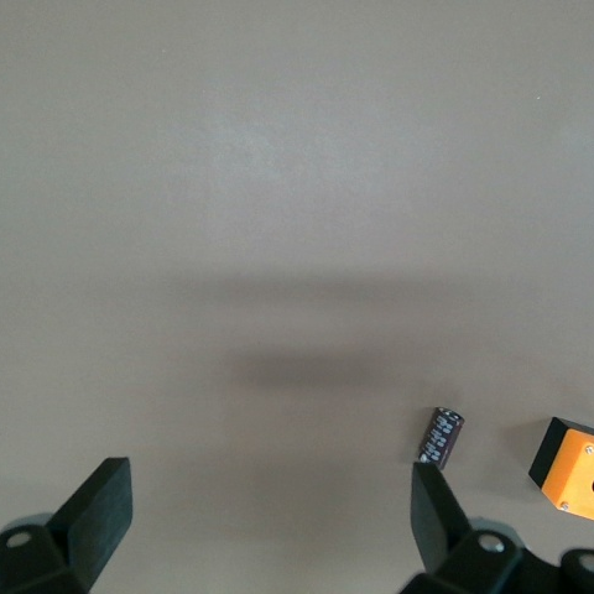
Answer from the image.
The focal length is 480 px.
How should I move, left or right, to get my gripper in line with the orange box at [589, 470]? Right
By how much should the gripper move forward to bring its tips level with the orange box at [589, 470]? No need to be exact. 12 in
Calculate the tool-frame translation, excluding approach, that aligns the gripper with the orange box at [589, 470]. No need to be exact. 12 in right, then 6 in down
